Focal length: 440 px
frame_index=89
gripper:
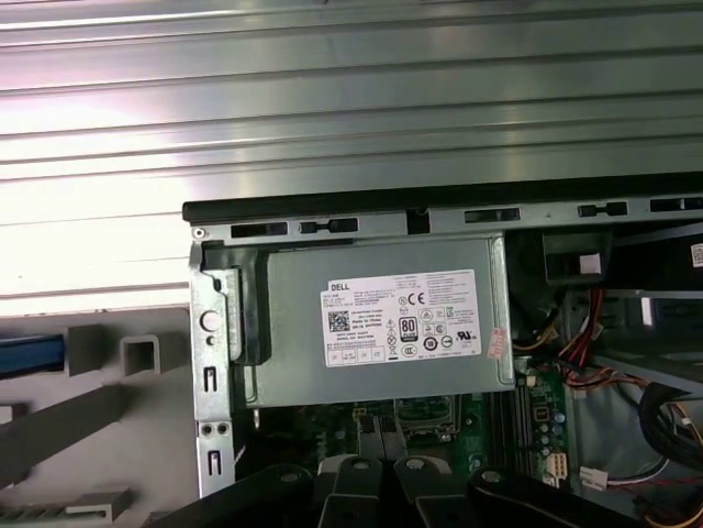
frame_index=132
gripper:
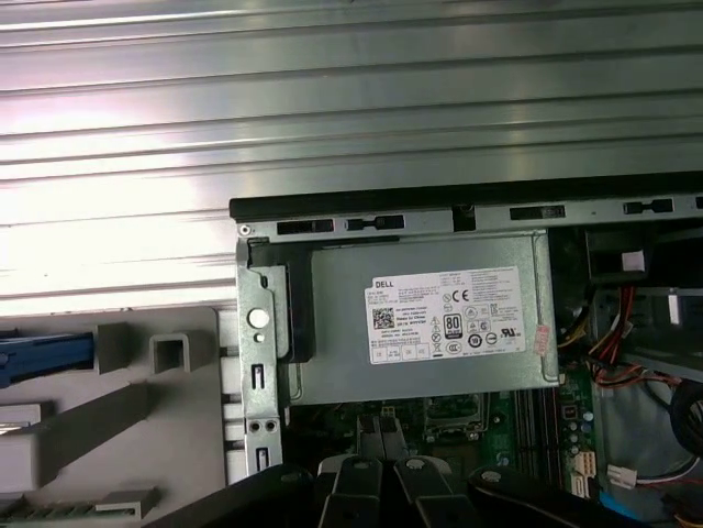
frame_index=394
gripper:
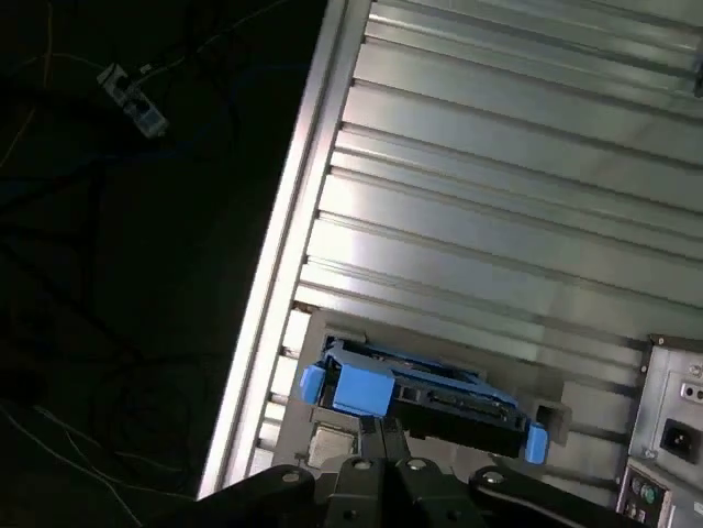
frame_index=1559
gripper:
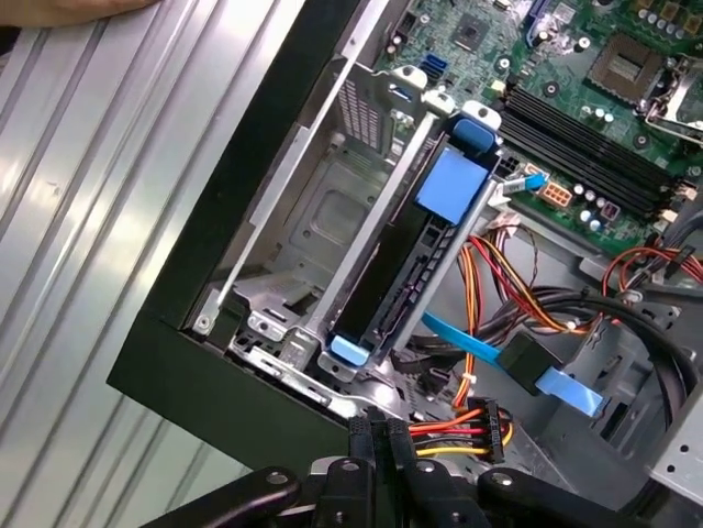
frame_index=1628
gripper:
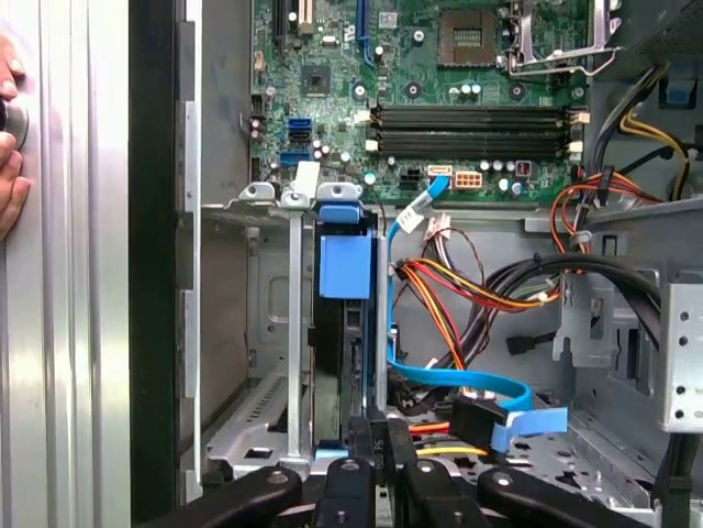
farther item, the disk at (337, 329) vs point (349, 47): Point (349, 47).
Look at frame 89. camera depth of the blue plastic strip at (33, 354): 29.9 cm.
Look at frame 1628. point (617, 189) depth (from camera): 27.5 cm.
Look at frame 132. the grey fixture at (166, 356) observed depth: 34.2 cm.
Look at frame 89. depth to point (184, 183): 38.0 cm.
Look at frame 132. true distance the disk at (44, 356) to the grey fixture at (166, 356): 8.3 cm.
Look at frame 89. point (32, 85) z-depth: 38.2 cm.
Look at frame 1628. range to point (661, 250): 22.8 cm.
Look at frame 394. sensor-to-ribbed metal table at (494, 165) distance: 37.4 cm.
